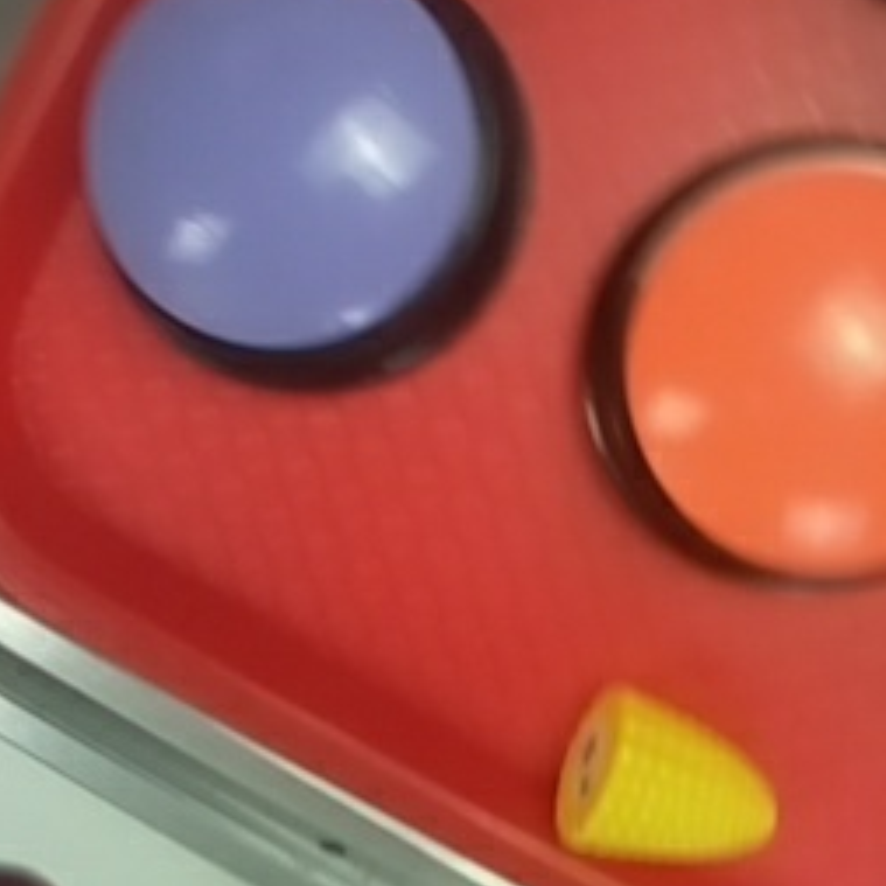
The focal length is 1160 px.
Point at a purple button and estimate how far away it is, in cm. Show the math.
Location: (292, 148)
Opposite edges: (85, 162), (520, 162)
Size in the image = 520 - 85 = 435 px
Real size ~ 8.0 cm
Depth = focal length * real size / size in the image = 1160 * 8.0 / 435 = 21.3 cm
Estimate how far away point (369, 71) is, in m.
0.202
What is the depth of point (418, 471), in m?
0.239
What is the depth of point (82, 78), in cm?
22.7
